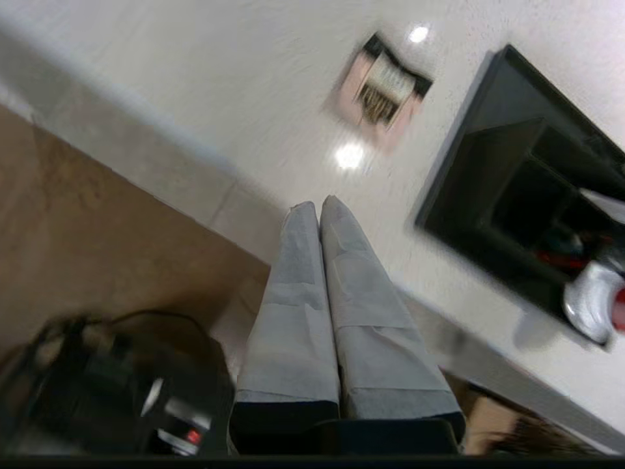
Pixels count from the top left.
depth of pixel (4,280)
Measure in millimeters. 1002 millimeters
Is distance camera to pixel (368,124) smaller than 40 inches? yes
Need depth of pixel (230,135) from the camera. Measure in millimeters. 406 millimeters
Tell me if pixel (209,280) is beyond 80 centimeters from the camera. yes
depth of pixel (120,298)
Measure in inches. 43.2 inches
